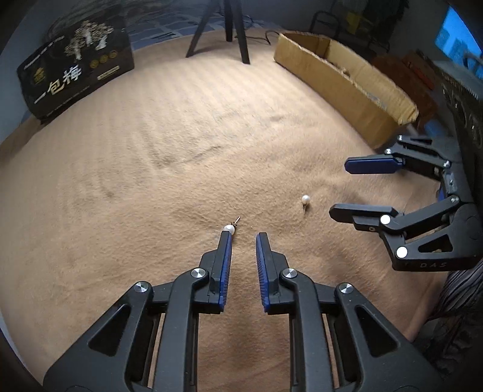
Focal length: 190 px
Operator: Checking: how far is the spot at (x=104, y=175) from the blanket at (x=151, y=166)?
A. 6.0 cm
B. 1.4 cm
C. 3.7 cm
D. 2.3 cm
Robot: A.
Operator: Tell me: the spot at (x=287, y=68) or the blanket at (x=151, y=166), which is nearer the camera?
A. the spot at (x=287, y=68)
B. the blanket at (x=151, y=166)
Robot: B.
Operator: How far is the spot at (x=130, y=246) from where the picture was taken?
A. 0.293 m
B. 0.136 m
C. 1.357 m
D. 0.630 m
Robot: B.
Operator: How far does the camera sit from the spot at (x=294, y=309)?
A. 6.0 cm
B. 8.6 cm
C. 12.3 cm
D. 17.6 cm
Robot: A.
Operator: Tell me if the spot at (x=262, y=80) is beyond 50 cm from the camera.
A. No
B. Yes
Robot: A.
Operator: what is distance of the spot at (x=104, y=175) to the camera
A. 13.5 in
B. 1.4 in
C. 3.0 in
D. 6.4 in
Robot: D.
